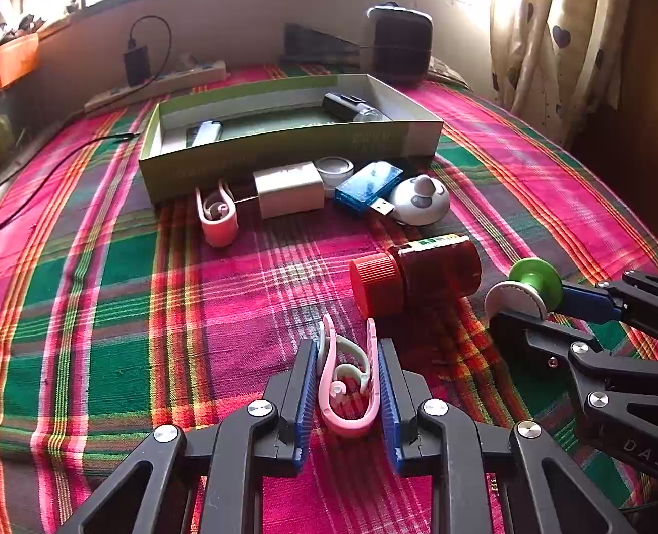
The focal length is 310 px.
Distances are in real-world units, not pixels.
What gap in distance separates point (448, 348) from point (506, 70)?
2.157ft

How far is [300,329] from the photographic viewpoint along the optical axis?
0.449ft

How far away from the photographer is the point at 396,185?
0.199 metres

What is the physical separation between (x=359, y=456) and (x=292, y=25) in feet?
2.119

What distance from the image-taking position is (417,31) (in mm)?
365

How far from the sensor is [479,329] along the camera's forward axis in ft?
0.455

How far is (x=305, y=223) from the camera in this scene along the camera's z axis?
0.185 m

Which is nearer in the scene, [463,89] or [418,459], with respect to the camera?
[418,459]

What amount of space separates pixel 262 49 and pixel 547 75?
0.605m

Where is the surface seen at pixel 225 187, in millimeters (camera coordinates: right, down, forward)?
(-65, -49, 182)

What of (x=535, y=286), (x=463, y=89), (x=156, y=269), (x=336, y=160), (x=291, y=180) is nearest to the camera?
(x=535, y=286)

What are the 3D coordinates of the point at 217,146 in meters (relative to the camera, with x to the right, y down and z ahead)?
(-0.072, -0.077, 0.181)

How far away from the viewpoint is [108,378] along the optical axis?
112 millimetres

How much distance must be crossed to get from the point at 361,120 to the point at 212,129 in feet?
0.451

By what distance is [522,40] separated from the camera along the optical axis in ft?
1.366

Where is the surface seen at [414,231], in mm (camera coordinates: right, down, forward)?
(52, -22, 185)

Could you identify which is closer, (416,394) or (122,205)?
(416,394)

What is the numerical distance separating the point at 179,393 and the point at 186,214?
0.118 m

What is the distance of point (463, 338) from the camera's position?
0.135 m

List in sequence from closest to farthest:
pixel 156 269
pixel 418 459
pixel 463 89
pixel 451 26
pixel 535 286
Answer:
pixel 418 459 → pixel 535 286 → pixel 156 269 → pixel 463 89 → pixel 451 26

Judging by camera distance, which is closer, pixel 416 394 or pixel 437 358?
pixel 416 394

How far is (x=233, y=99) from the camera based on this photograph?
0.284m

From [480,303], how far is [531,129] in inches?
15.31
